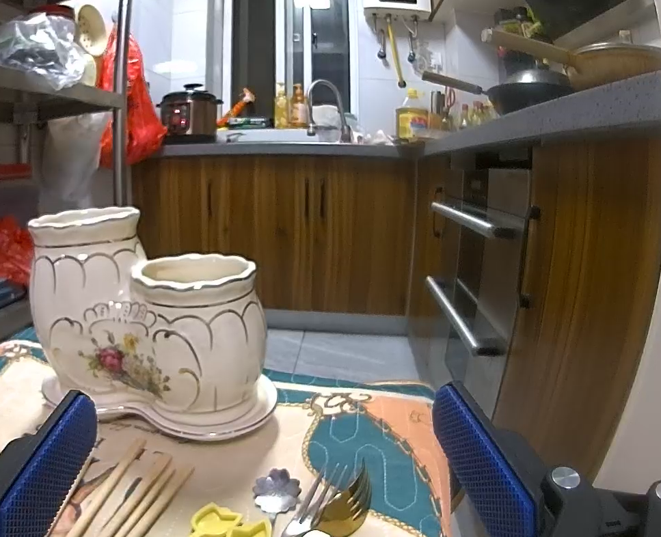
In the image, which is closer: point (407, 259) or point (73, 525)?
point (73, 525)

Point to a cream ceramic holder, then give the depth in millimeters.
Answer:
[150, 336], 227 millimeters

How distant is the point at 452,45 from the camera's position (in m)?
1.833

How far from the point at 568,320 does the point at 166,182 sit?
5.248ft

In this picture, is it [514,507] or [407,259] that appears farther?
[407,259]

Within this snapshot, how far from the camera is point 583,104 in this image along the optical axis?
366 mm

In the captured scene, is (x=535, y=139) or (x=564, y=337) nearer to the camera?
(x=564, y=337)

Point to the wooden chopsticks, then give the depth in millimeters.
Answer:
[117,526], 171 millimeters

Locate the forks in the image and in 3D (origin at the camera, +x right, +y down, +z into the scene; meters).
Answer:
(328, 507), at (0.003, 0.121, 0.190)

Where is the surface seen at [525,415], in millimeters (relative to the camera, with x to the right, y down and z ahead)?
(292, 209, 545)

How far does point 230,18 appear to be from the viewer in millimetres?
2106

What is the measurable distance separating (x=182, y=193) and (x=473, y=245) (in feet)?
4.041

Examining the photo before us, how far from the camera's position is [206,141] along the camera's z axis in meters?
1.780

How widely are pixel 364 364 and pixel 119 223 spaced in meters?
1.356

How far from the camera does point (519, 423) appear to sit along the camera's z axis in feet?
1.835

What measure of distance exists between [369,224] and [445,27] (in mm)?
1208

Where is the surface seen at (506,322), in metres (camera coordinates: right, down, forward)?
(0.301, 0.089, 0.666)

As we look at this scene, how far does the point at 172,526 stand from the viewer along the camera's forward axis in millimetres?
183

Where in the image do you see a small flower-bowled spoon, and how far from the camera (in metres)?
[277,490], 0.216 metres

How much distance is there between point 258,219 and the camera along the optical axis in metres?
1.675

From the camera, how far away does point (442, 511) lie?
214 mm
